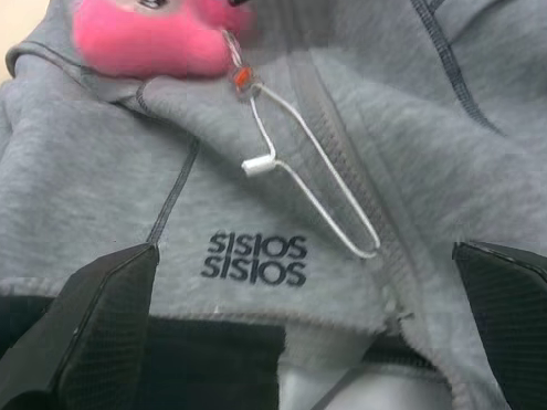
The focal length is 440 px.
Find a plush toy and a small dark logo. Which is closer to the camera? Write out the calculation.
Plush toy: at (140, 25), depth ≈ 19.7 cm
Small dark logo: at (253, 258), depth ≈ 15.0 cm
Compare the depths: 15.0 < 19.7
Closer to the camera: small dark logo
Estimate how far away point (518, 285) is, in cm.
7.8
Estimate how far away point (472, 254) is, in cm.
9.5
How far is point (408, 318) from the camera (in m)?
0.123
